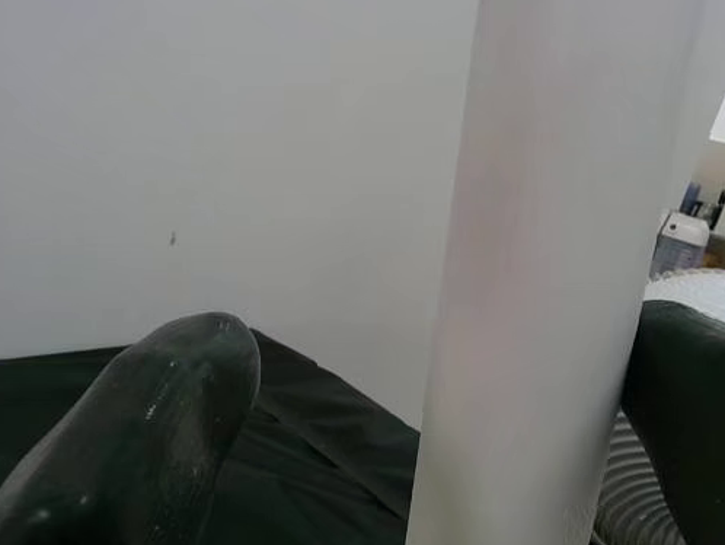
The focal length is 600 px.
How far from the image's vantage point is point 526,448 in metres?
0.079

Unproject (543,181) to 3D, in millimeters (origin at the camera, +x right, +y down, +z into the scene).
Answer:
(22, -11, 72)

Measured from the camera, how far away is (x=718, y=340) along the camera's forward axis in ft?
0.240

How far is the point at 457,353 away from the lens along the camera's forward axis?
0.265 ft

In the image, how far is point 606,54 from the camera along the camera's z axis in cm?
6.8

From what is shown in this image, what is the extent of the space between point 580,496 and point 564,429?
0.012m

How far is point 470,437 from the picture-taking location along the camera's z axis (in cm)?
8.1

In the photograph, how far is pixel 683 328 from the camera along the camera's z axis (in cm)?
7.8

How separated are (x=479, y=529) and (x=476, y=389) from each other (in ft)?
0.068

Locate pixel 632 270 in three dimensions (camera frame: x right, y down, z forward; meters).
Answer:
(0.035, 0.000, 0.075)

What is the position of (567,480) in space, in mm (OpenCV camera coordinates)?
(29, 29, 80)

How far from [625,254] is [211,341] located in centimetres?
5.5

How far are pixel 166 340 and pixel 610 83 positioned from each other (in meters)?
0.063

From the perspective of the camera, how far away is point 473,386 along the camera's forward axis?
0.260ft

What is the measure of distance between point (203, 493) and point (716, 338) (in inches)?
2.67

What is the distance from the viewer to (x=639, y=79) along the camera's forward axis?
69 mm

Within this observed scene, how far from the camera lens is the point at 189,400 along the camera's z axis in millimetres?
69

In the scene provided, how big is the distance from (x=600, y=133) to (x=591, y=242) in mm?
13
